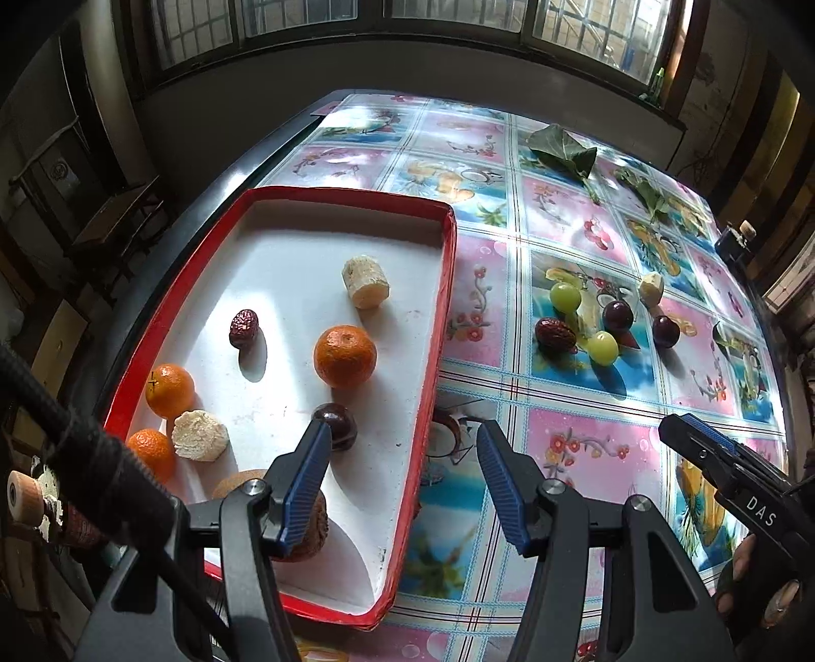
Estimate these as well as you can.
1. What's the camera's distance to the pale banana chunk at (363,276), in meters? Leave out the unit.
0.201
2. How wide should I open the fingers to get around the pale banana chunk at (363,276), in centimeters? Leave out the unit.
2.6
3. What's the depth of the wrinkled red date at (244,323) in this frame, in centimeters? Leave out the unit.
18.9
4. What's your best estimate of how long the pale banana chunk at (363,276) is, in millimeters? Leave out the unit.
38
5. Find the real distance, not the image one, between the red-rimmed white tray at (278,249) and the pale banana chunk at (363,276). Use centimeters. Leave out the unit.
10.3
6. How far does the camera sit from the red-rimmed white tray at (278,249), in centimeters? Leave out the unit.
24.9
